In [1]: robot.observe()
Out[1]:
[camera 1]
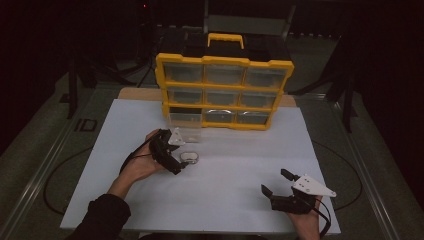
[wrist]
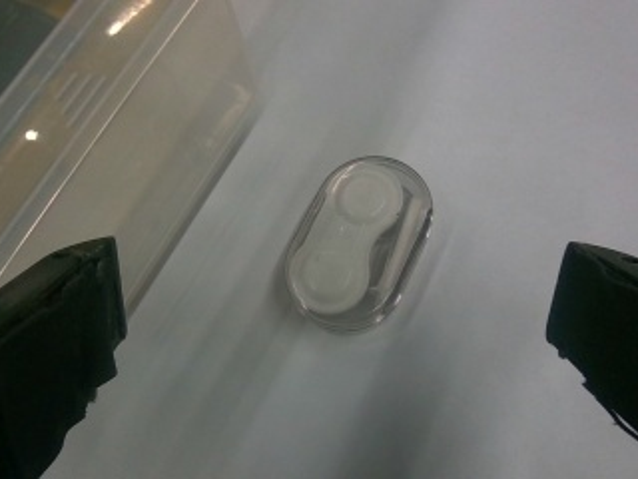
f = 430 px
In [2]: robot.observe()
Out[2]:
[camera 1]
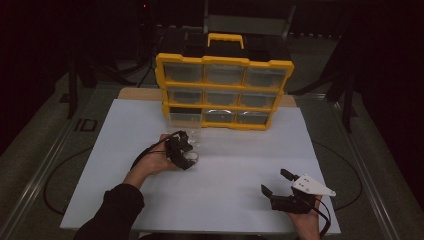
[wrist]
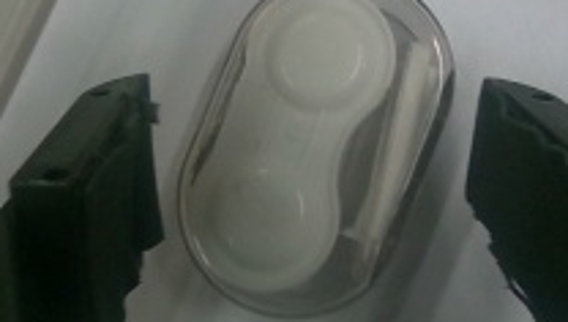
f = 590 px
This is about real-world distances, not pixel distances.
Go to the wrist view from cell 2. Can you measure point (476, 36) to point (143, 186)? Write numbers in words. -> seventy-three millimetres
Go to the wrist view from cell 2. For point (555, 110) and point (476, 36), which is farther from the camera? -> point (476, 36)
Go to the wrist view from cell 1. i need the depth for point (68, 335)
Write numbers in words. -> sixty-eight millimetres
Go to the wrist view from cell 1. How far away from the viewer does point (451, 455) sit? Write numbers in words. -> one hundred forty-three millimetres
